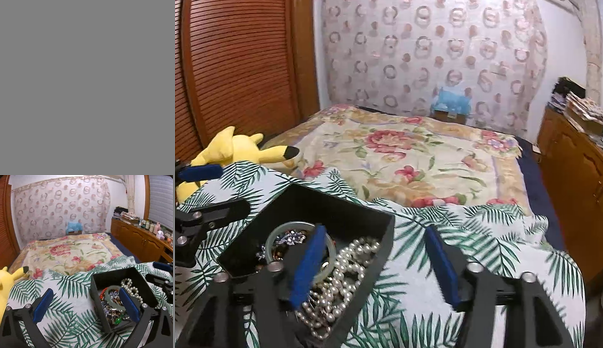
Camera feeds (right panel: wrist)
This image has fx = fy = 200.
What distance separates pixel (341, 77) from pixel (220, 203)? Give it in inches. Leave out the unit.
87.5
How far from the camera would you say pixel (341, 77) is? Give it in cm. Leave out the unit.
198.5
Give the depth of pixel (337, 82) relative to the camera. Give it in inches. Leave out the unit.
80.1
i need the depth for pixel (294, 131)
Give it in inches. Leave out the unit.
40.5
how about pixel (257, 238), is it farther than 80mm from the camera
Yes
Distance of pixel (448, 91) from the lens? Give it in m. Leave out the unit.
1.761
